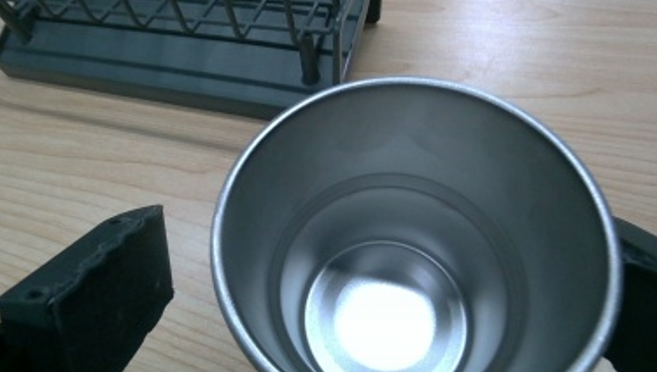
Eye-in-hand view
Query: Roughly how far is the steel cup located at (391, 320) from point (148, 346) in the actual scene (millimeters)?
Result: ~100 mm
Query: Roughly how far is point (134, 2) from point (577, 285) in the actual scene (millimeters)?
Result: ~253 mm
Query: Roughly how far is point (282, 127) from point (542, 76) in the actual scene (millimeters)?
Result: ~182 mm
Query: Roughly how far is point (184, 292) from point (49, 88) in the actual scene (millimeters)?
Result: ~177 mm
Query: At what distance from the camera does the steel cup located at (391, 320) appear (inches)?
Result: ~4.7 in
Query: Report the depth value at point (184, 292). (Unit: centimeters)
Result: ~16.1 cm
